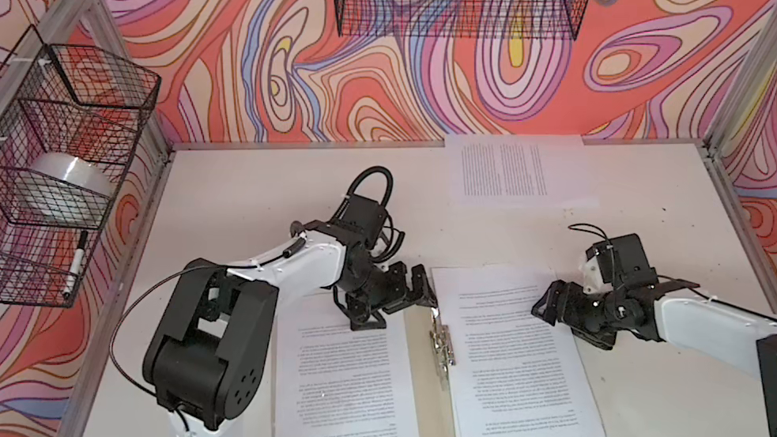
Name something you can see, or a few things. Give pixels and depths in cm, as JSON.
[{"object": "silver tape roll", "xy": [61, 188], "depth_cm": 71.1}]
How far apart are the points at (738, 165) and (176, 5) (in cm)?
115.3
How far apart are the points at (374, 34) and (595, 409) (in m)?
0.750
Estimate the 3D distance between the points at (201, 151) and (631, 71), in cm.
91.5
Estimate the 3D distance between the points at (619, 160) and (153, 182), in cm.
99.5
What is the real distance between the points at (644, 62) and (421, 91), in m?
0.445
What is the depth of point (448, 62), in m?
1.136
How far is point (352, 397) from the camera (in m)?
0.889
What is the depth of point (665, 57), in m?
1.131
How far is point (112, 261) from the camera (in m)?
1.077
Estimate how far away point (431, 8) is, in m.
1.047
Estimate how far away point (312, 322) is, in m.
0.970
